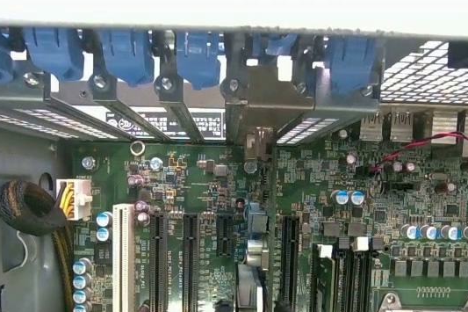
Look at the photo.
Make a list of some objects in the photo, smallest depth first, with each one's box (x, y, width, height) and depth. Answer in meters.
1. blue plastic latch: [98, 30, 57, 56], 0.090 m
2. blue plastic latch: [24, 27, 60, 55], 0.091 m
3. blue plastic latch: [324, 37, 52, 57], 0.092 m
4. blue plastic latch: [176, 33, 44, 57], 0.093 m
5. cylindrical capacitor: [96, 212, 16, 16], 0.209 m
6. cylindrical capacitor: [331, 191, 18, 14], 0.209 m
7. cylindrical capacitor: [72, 273, 19, 17], 0.209 m
8. cylindrical capacitor: [72, 258, 20, 17], 0.209 m
9. cylindrical capacitor: [434, 182, 23, 11], 0.210 m
10. cylindrical capacitor: [420, 224, 17, 16], 0.210 m
11. cylindrical capacitor: [440, 225, 18, 16], 0.211 m
12. black RAM slot: [281, 216, 18, 96], 0.215 m

